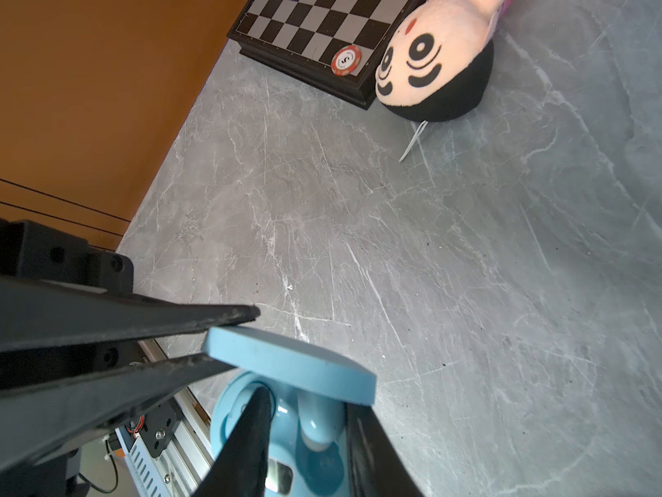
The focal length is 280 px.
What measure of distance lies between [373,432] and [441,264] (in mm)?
250

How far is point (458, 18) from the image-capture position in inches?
9.81

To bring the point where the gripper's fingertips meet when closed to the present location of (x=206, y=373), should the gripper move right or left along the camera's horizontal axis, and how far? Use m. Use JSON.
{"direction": "left", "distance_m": 0.028}

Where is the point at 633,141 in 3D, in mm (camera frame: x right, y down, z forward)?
(262, -88, 264)

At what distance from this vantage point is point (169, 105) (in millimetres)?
547

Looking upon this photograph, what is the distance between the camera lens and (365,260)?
1.086ft

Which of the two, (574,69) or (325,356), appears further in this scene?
(574,69)

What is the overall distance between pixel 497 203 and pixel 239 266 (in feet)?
1.07

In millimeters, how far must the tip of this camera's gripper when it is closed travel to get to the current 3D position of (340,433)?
16

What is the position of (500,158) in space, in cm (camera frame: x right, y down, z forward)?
(17.3, -8.7, 30.0)

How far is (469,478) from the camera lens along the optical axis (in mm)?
255

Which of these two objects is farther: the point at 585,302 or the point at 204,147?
the point at 204,147

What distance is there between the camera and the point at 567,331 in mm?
252

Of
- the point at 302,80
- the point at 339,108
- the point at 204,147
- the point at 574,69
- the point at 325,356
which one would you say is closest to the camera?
the point at 325,356

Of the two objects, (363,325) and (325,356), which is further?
(363,325)

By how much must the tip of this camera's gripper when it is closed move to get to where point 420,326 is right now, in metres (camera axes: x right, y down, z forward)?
(0.099, 0.026, 0.199)

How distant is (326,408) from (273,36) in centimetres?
50.0

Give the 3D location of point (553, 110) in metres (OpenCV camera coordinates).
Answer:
(0.218, -0.128, 0.291)

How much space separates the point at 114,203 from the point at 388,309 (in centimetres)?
58.8

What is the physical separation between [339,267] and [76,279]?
0.26 metres

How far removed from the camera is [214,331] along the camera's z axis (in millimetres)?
84

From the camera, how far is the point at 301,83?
1.418ft

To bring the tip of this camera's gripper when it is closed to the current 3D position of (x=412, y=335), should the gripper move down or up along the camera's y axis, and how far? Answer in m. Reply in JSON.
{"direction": "down", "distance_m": 0.035}

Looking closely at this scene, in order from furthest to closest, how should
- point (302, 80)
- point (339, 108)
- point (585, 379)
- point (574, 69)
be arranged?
point (302, 80) → point (339, 108) → point (574, 69) → point (585, 379)

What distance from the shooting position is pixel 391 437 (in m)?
0.28

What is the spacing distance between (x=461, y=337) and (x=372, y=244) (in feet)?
0.41

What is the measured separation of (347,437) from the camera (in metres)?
0.09
